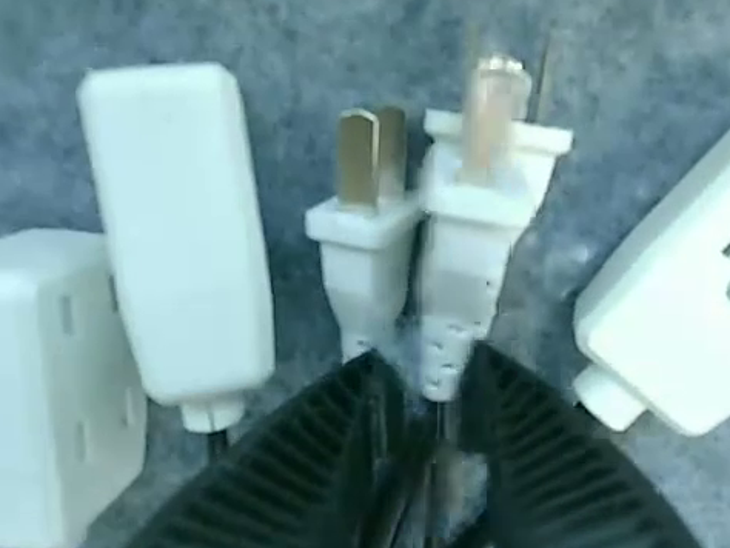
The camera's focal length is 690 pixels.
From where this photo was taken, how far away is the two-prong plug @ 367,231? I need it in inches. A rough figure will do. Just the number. 4
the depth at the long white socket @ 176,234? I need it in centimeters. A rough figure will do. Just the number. 10
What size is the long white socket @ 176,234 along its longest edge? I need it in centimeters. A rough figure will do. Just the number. 6
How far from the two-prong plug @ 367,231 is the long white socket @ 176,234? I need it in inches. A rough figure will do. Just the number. 1
